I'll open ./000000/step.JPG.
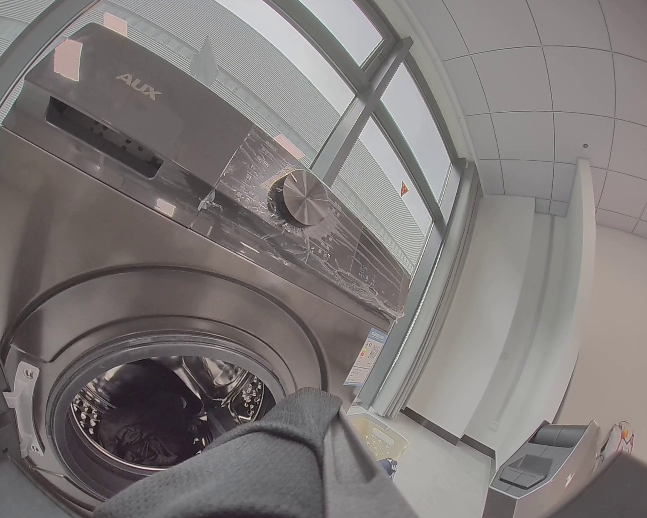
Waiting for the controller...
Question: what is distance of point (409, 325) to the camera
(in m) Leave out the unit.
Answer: 1.99

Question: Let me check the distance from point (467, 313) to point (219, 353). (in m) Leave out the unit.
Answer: 2.52

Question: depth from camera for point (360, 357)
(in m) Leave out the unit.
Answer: 0.35

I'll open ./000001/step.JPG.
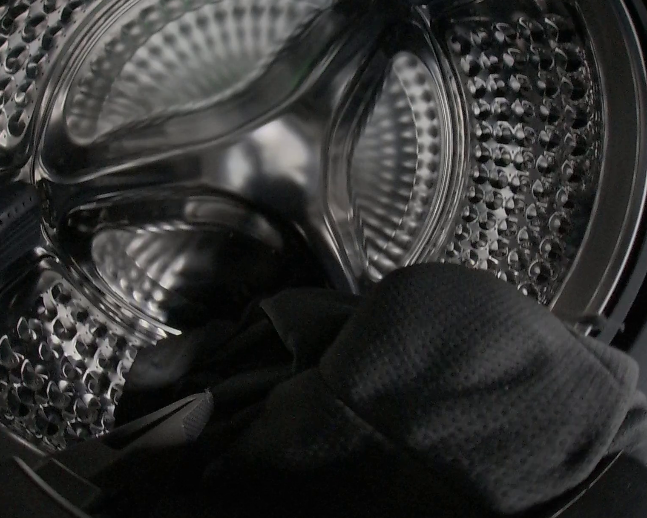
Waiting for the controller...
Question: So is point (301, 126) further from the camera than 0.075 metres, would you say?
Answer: yes

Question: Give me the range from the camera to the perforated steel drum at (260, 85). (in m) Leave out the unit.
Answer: 0.15

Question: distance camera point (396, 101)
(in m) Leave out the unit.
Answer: 0.21

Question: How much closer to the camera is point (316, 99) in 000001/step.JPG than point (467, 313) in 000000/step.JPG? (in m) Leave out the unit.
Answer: 1.89

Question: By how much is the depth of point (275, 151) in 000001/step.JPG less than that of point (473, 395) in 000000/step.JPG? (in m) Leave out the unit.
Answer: 1.52

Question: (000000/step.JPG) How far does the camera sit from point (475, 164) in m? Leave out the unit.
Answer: 2.31

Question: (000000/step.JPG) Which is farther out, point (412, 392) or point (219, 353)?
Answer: point (412, 392)

